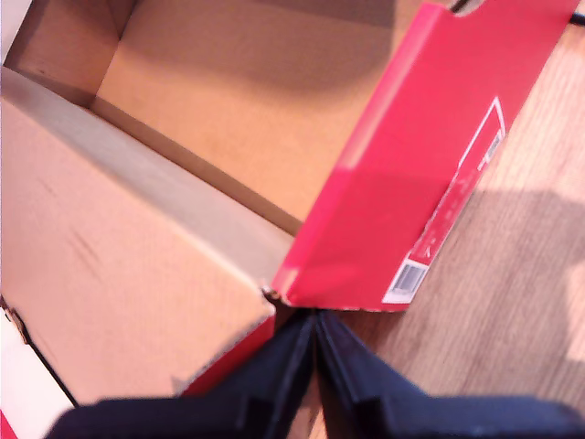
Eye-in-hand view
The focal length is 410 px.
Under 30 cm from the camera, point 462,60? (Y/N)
Y.
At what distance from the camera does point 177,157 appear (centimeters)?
29.8
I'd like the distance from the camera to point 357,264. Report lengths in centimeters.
12.8
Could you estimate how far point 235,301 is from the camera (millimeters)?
114
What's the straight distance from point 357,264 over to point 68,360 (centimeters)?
22.3
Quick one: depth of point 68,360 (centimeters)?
26.1
